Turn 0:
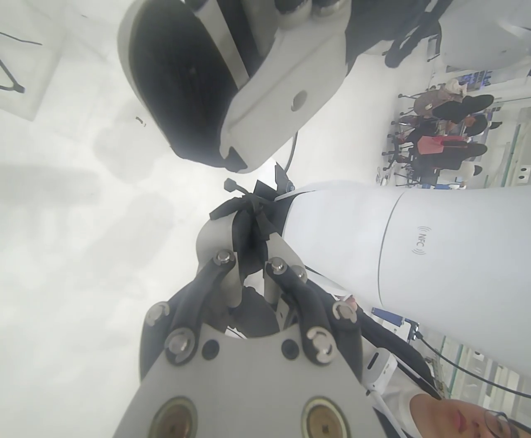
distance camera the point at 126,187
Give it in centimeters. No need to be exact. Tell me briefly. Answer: Roughly 22 centimeters.
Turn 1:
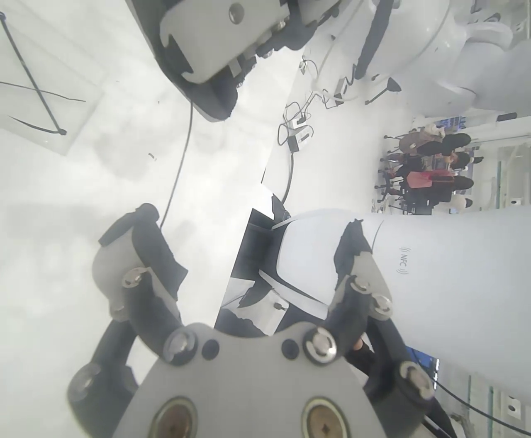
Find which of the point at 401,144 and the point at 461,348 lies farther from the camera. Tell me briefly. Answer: The point at 401,144 is the more distant one.
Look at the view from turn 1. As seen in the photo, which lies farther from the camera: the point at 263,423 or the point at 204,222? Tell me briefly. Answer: Looks like the point at 204,222.
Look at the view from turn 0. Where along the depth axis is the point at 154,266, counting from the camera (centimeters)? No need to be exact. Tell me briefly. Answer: I'd estimate 26 centimeters.
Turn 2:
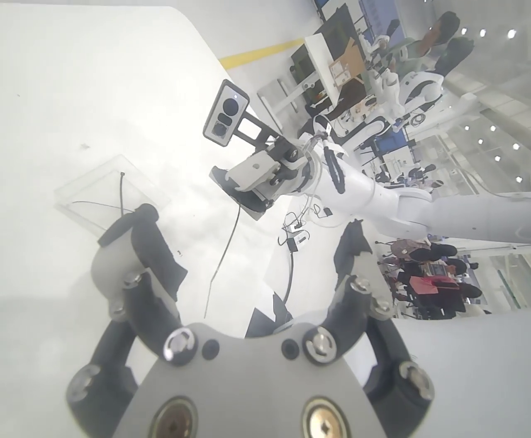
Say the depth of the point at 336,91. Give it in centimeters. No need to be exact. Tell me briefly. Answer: Close to 184 centimeters.
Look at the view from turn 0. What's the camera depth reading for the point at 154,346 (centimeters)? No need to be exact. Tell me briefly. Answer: 6 centimeters from the camera.
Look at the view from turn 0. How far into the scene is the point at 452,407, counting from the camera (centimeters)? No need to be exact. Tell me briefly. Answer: About 50 centimeters from the camera.
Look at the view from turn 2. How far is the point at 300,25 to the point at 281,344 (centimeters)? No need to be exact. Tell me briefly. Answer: Looks like 530 centimeters.
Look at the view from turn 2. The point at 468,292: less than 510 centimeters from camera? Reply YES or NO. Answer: YES
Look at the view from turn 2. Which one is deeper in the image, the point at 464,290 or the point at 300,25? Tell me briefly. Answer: The point at 300,25 lies farther out.
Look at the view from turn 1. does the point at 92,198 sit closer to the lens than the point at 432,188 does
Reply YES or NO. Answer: YES
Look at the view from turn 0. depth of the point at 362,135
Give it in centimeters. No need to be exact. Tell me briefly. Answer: 242 centimeters from the camera.
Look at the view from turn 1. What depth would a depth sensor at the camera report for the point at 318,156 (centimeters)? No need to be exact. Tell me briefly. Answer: The depth is 191 centimeters.
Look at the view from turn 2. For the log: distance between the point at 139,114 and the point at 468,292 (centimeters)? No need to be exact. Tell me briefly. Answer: I get 420 centimeters.
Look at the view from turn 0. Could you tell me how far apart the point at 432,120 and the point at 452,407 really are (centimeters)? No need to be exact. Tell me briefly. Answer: I'd say 389 centimeters.
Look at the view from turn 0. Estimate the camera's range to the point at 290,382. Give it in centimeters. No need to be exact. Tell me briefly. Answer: About 5 centimeters.
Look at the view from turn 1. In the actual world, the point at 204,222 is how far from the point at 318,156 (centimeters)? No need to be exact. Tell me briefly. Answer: That's roughly 186 centimeters.
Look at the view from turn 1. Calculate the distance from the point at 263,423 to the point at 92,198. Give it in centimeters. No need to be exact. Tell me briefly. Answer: 27 centimeters or so.
